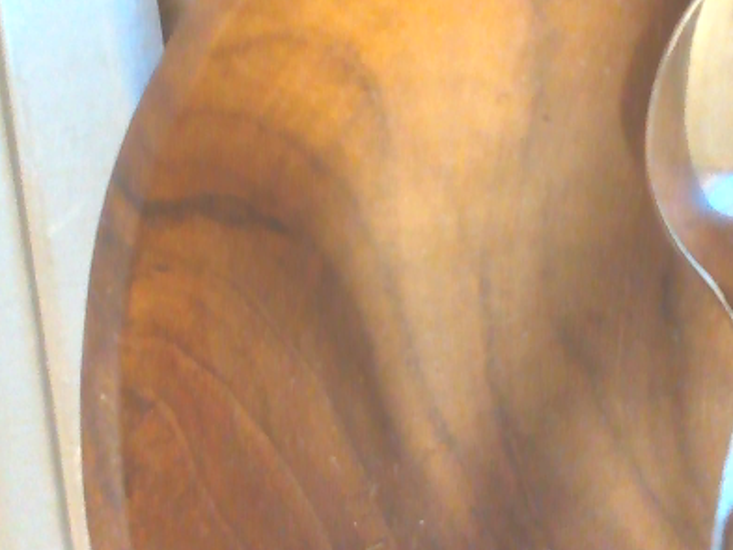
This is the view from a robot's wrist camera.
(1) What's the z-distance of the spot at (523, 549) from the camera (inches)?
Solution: ~7.1in.
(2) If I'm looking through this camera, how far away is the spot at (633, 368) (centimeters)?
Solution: ~17.6cm.
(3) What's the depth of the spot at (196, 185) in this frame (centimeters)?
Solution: ~15.1cm.
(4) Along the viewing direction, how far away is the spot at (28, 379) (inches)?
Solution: ~7.5in.
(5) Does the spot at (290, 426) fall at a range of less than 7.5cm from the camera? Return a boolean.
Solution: False
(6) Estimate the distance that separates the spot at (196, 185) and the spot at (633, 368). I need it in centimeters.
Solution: ~7.4cm.
